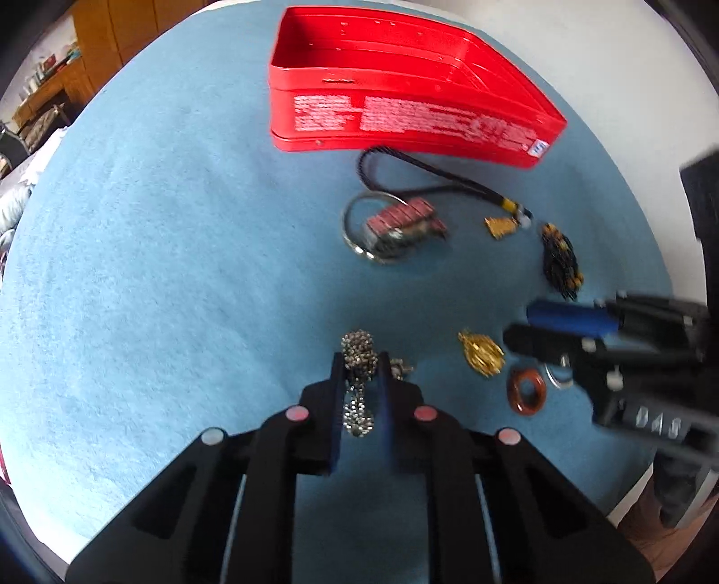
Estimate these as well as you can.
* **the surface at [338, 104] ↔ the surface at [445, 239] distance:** 10.8 centimetres
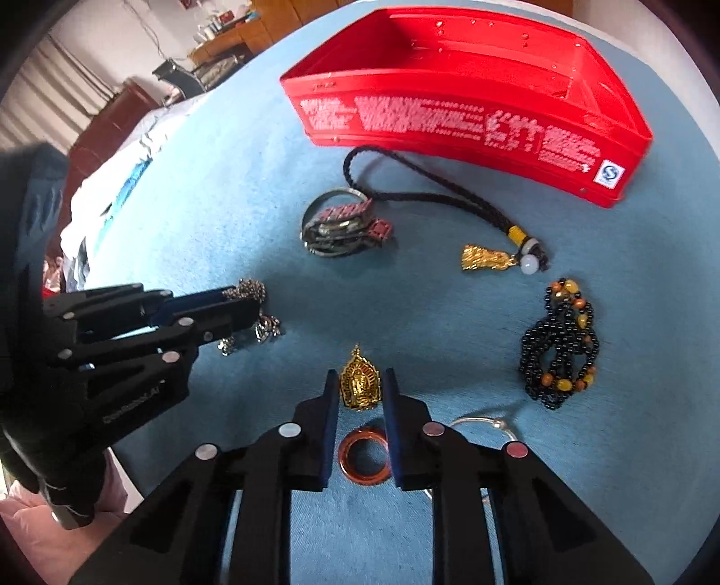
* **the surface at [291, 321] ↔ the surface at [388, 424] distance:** 8.6 centimetres
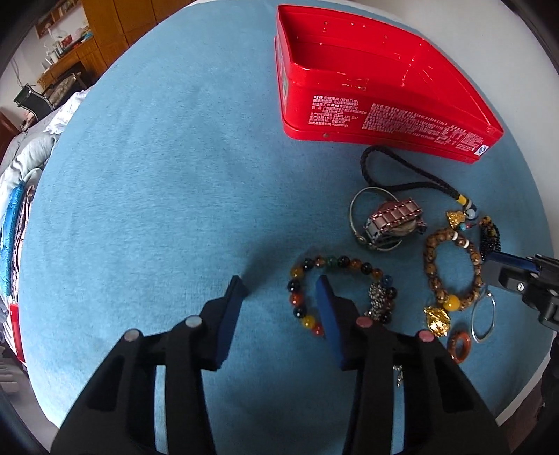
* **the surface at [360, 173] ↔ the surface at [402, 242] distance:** 6.2 centimetres
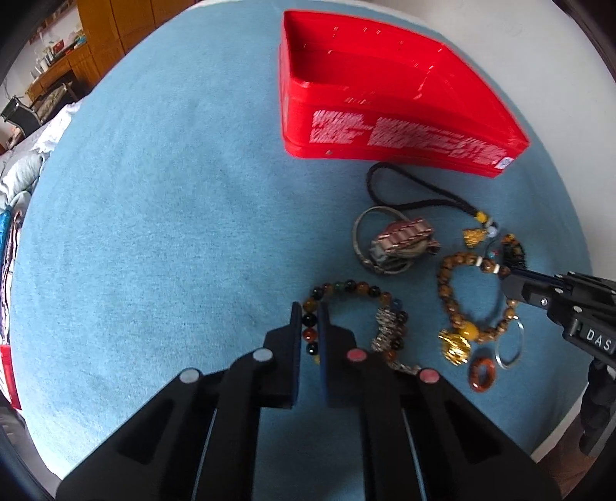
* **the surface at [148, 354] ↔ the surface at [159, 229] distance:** 8.4 centimetres
